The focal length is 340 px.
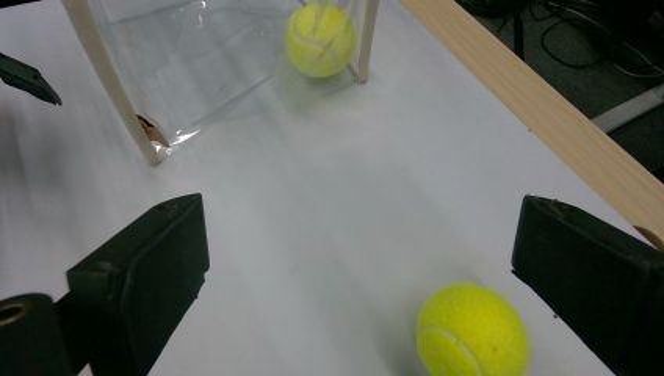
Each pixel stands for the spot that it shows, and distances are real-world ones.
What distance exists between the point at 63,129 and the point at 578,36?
181.1 centimetres

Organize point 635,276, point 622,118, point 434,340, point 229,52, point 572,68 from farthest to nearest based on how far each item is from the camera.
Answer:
point 572,68
point 622,118
point 229,52
point 434,340
point 635,276

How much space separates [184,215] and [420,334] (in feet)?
0.60

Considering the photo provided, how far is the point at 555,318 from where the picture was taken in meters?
0.26

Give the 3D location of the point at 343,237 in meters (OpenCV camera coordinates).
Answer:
(0.010, 0.041, 0.279)

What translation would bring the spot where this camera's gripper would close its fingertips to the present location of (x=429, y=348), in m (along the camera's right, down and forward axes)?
(0.050, 0.090, 0.090)

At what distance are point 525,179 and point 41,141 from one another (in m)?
0.44

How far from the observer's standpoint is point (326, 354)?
0.24 metres

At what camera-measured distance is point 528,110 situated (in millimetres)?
385

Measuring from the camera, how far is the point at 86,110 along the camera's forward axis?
1.057 feet

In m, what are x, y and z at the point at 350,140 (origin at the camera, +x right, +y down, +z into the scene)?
(0.018, -0.045, 0.325)

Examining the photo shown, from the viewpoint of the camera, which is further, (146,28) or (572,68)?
(572,68)

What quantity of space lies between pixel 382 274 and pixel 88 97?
323 mm

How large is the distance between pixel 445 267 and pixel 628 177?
242 mm

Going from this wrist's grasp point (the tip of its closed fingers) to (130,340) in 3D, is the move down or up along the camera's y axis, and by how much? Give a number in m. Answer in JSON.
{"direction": "down", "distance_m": 0.020}

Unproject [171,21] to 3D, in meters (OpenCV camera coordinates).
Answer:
(-0.183, -0.191, 0.388)

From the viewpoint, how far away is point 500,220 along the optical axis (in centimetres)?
29.6

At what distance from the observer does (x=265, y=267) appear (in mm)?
263

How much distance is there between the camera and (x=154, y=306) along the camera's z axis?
65 millimetres

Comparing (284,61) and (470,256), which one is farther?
(284,61)

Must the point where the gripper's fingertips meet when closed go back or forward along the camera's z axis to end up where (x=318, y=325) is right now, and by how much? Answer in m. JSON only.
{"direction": "forward", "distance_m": 0.134}

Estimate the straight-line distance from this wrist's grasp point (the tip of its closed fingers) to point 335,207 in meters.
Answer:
0.18

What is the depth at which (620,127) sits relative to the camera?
121.0 centimetres

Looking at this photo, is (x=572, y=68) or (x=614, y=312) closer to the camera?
(x=614, y=312)

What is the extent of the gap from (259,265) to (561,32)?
5.670ft

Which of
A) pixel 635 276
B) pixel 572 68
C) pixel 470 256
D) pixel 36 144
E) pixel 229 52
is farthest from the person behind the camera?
pixel 572 68

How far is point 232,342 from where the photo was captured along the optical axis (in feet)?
0.78
